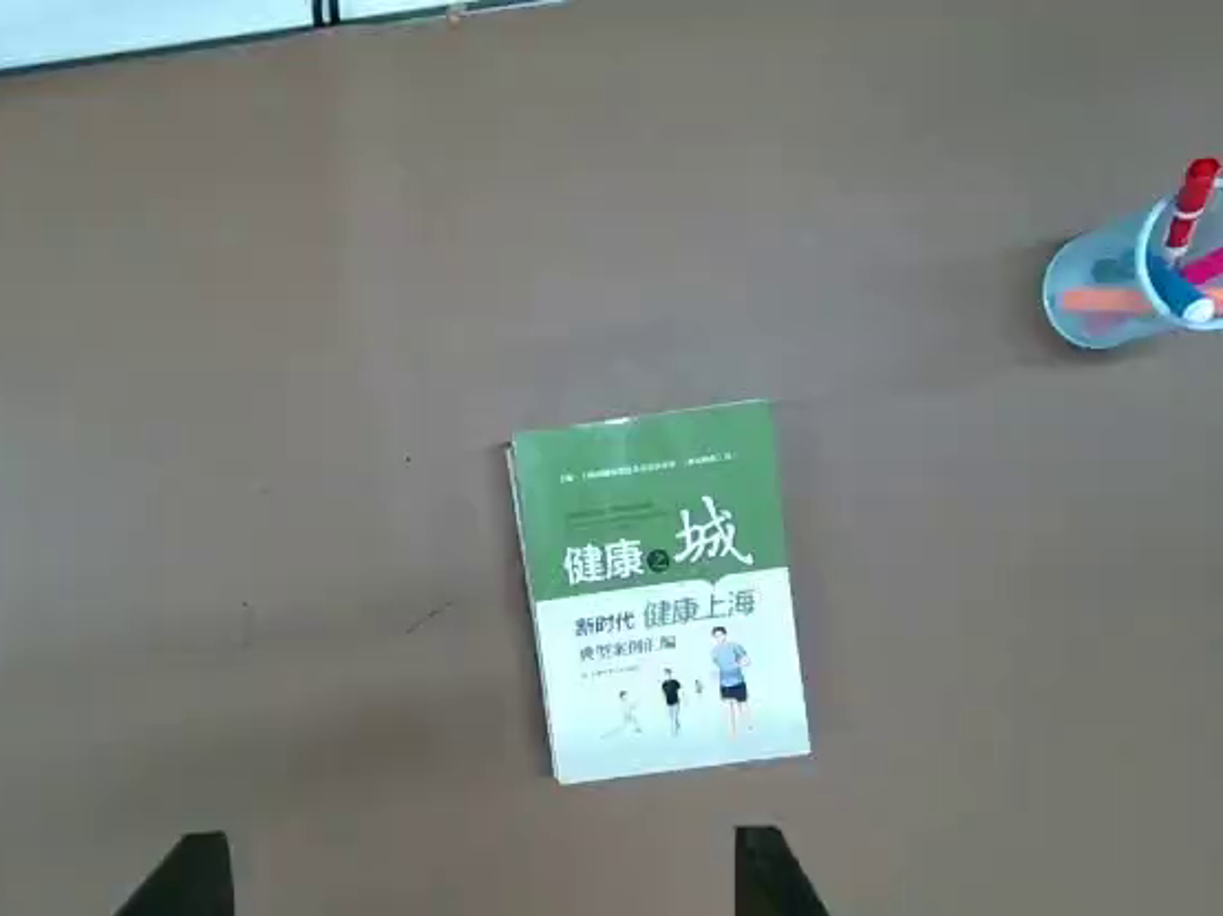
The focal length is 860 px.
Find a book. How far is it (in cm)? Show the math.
Location: (650, 519)
Endpoints: (638, 418), (683, 768)
Size in pixels = √((683 - 638)² + (768 - 418)²) = 353 px
Physical size ≈ 23.9 cm
Distance from the camera = focal length × physical size / size in pixels = 860 × 23.9 / 353 = 58.2 cm
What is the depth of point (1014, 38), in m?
0.603
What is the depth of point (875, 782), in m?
0.625
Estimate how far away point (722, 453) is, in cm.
56.9
